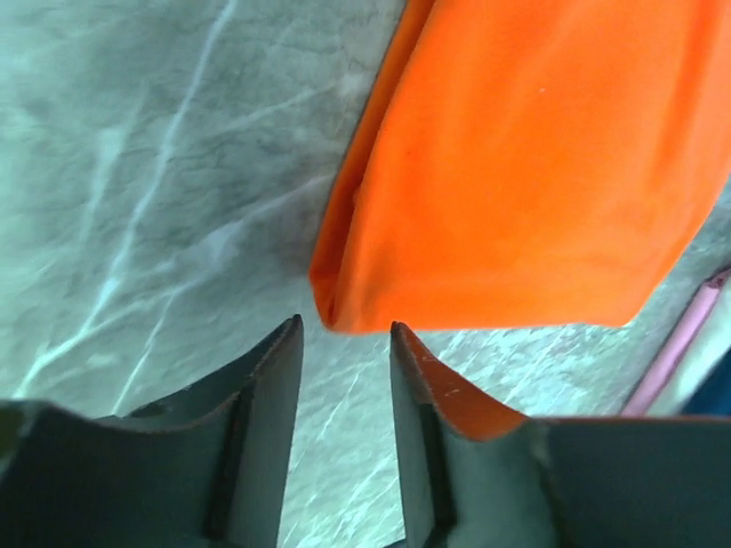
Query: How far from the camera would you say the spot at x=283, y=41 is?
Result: 12.6 cm
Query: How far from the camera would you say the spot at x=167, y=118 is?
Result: 12.1 cm
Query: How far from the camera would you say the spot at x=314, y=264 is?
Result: 17.2 cm
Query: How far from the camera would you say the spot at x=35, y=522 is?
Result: 3.5 cm
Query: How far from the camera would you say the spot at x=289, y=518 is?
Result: 26.3 cm
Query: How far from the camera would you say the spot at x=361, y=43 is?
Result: 13.8 cm
